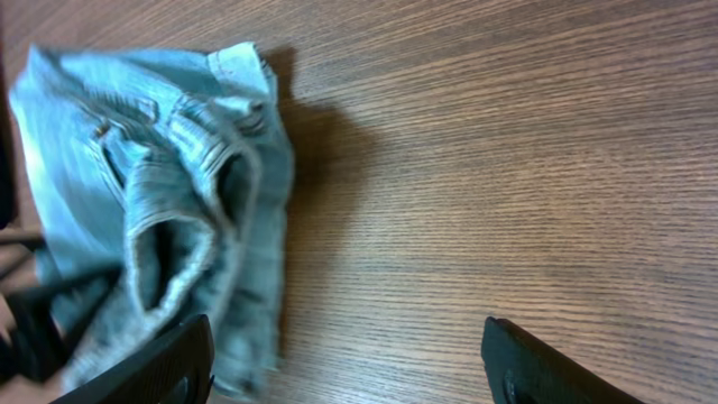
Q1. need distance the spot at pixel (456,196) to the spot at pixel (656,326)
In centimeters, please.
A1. 9

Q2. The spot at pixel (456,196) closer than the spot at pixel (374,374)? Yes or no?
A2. Yes.

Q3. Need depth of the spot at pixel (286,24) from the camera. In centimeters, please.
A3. 21

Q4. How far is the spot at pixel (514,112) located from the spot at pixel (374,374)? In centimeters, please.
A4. 15

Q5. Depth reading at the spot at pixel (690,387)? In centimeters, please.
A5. 14

